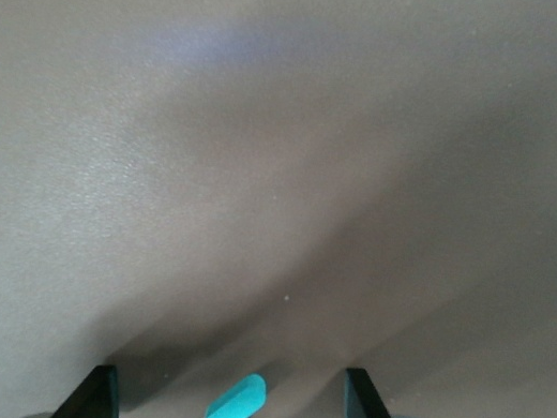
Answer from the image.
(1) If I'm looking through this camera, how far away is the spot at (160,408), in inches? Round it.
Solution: about 6 inches
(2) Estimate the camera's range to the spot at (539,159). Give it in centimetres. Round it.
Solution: about 13 centimetres
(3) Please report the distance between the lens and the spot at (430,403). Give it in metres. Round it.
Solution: about 0.15 metres
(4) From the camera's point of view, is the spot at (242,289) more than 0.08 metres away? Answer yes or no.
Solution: yes
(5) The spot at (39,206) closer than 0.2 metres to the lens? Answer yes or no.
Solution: yes
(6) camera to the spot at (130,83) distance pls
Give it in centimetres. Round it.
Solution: about 13 centimetres
